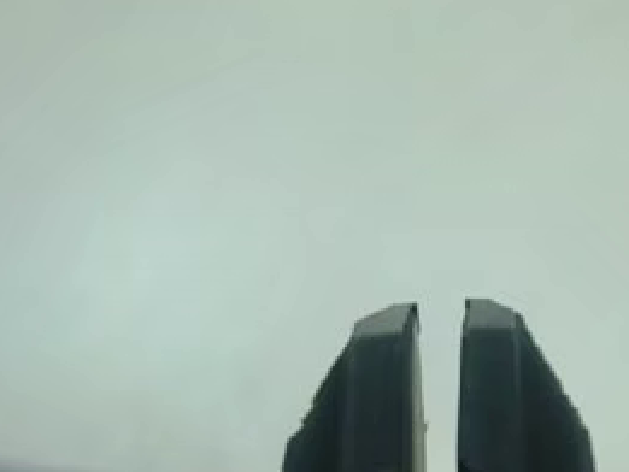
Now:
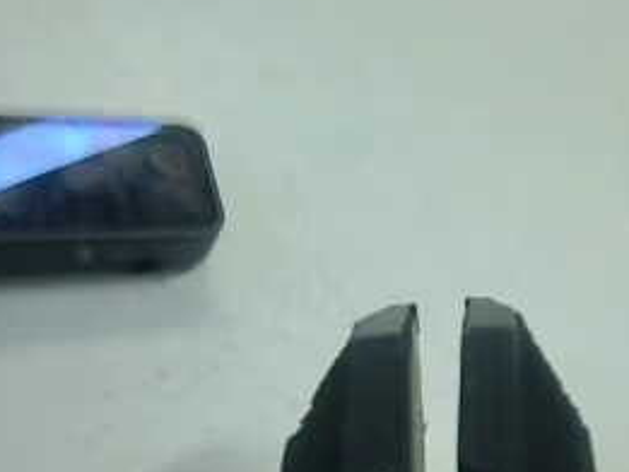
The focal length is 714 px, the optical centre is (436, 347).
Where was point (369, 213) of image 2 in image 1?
[232, 235]
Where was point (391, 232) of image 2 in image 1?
[251, 243]
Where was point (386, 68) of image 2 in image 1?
[231, 137]
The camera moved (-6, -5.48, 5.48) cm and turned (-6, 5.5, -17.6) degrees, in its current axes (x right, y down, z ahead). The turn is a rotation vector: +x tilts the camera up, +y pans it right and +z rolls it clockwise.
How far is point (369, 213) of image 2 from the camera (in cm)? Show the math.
Match in image 1: (232, 235)
Lens distortion: small
Without the rotation = (232, 235) rotated by (6, -5.5, 17.6) degrees = (208, 82)
Shift in x = 208 − 369 = -161 px
Pixels from centre = 208 − 436 = -228 px
Depth = (focal length × move right − pixels from centre × move ahead) / shift = (714 × (-6) − (-228) × 5.48) / (-161) = (-4284 − (-1249.44)) / (-161) = -3034.56 / (-161) = 18.8 cm
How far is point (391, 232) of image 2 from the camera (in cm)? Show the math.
Match in image 1: (251, 243)
Lens distortion: small
Without the rotation = (251, 243) rotated by (6, -5.5, 17.6) degrees = (226, 97)
Shift in x = 226 − 391 = -165 px
Pixels from centre = 226 − 436 = -210 px
Depth = (focal length × move right − pixels from centre × move ahead) / shift = (714 × (-6) − (-210) × 5.48) / (-165) = (-4284 − (-1150.8)) / (-165) = -3133.2 / (-165) = 19.0 cm
